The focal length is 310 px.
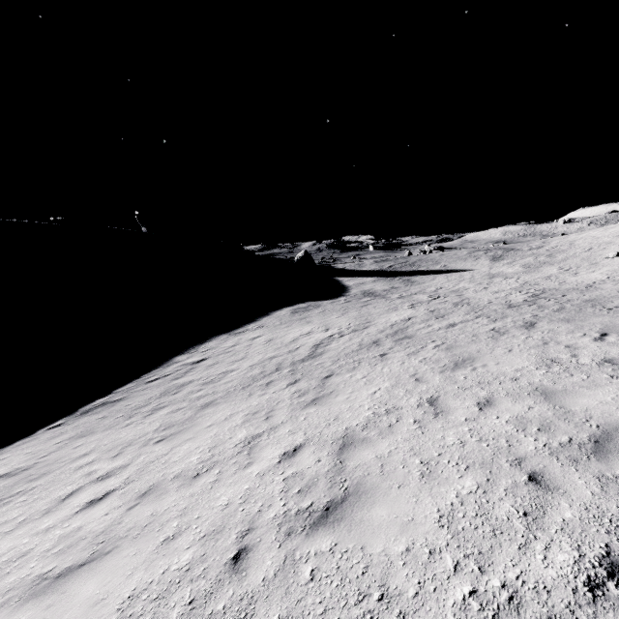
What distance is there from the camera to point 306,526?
4.44 m

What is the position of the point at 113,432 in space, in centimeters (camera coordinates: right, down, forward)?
(-626, 394, 989)

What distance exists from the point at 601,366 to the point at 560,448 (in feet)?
11.8

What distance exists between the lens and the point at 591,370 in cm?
679

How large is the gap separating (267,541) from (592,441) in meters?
5.04

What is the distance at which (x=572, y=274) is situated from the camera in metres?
21.6

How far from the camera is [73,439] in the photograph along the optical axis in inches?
395

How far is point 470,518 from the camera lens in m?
3.88

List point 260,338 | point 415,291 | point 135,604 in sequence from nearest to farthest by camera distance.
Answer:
1. point 135,604
2. point 260,338
3. point 415,291

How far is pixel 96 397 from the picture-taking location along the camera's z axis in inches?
535

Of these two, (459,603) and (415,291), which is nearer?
(459,603)

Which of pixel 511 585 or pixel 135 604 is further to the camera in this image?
pixel 135 604

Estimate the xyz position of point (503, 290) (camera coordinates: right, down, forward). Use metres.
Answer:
(12.74, -1.24, 20.33)

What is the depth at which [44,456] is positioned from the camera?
9195 millimetres

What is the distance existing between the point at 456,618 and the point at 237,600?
2405mm

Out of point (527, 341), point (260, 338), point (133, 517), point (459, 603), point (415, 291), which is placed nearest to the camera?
point (459, 603)

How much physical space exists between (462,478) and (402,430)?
1652 mm

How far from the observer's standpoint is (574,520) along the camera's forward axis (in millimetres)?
3518

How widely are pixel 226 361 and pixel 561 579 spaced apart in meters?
13.9

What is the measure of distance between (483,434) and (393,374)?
3713mm

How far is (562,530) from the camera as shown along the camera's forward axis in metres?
3.44

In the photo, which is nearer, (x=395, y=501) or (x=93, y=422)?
(x=395, y=501)

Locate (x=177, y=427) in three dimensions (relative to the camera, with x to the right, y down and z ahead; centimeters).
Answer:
(-390, 350, 915)
